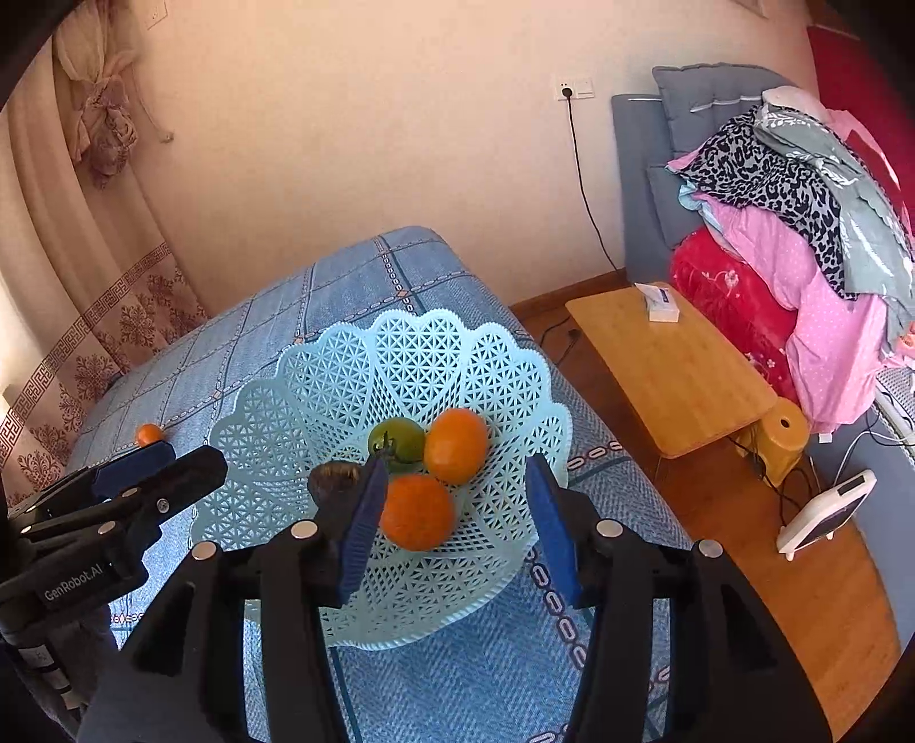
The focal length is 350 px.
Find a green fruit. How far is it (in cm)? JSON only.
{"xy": [398, 439], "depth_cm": 19.0}
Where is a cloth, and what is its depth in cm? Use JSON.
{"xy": [500, 674], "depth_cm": 11.4}
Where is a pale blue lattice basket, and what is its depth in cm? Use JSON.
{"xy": [414, 367], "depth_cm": 25.0}
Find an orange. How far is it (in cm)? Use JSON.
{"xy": [417, 517], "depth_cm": 15.8}
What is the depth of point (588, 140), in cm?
104.8
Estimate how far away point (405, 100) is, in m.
0.86
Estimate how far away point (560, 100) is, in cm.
93.2
